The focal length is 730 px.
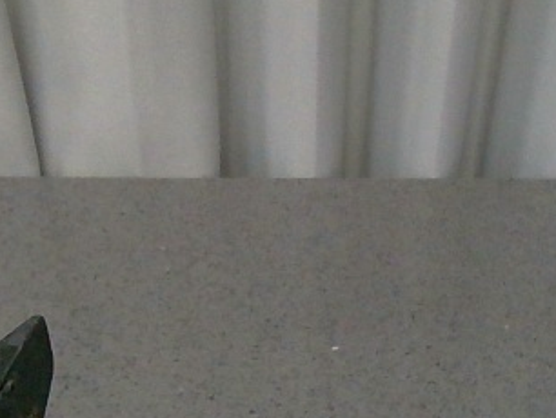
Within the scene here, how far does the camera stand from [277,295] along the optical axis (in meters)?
0.554

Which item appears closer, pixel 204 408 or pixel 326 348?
pixel 204 408

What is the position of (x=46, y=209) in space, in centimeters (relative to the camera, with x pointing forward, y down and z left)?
(65.4, 0.1, 21.0)

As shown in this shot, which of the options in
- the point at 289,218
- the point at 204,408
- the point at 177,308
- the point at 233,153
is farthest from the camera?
the point at 233,153

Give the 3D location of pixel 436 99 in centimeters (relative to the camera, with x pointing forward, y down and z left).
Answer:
(67.1, -10.3, -14.8)

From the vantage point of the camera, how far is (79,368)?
0.494 m

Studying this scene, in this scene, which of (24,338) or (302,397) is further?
(302,397)

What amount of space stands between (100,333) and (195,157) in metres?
0.239

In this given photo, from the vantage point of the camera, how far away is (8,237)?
61.7cm

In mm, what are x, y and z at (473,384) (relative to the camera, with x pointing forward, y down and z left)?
(479, 114, -128)

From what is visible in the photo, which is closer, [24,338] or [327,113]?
[24,338]

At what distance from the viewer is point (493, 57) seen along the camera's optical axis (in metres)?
0.690

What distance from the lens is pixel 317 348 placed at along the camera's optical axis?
507 millimetres

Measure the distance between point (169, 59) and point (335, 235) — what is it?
0.215 metres

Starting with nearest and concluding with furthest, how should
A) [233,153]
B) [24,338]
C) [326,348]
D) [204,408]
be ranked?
[24,338] < [204,408] < [326,348] < [233,153]

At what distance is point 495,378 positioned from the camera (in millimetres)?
483

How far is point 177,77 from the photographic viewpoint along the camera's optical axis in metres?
0.655

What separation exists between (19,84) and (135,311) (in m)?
0.268

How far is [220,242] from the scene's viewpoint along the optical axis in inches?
24.05

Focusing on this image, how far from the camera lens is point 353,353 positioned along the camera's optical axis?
502 mm

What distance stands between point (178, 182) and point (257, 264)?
0.150 m

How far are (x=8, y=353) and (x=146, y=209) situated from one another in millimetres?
572

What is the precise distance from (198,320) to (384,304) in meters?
0.138
